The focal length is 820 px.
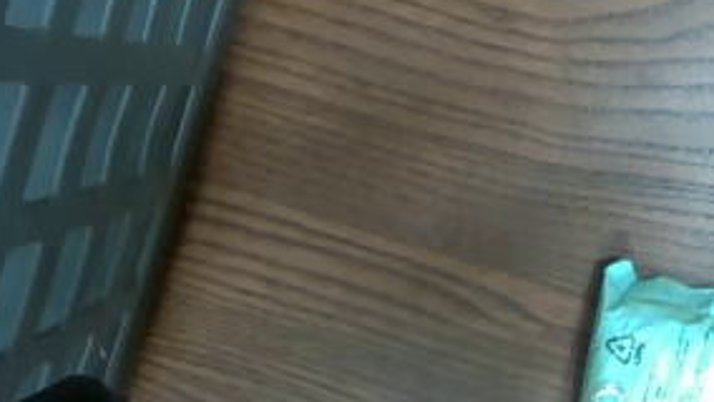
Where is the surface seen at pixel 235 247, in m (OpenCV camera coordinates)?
(-0.041, 0.016, 0.306)

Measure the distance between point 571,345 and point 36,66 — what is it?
188mm

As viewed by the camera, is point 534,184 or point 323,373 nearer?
point 534,184

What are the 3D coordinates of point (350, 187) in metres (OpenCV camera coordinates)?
(-0.001, -0.005, 0.293)

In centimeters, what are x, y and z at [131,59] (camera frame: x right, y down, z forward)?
(-5.6, -3.7, 22.0)

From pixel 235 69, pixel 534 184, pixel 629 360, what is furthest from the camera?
pixel 235 69

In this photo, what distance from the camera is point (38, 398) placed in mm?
94

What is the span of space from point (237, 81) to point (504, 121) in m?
0.096

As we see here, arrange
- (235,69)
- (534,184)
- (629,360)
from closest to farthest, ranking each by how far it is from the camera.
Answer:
1. (629,360)
2. (534,184)
3. (235,69)

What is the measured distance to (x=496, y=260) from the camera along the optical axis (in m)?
0.283

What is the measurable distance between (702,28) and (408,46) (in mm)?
101

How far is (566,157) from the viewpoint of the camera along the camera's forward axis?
0.273 metres

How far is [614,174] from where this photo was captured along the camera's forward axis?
0.884ft

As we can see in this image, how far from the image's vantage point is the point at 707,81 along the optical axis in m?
0.258

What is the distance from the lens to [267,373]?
1.011 ft

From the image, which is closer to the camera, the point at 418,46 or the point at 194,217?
the point at 418,46

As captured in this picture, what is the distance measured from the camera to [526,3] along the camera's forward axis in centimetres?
27.1

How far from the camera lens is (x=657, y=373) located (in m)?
0.250

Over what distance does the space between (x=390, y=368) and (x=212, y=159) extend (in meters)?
0.097

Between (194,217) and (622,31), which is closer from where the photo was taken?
(622,31)

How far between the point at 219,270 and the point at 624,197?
146 millimetres

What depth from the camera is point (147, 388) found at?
12.61 inches

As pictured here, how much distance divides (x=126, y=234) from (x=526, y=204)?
0.127m
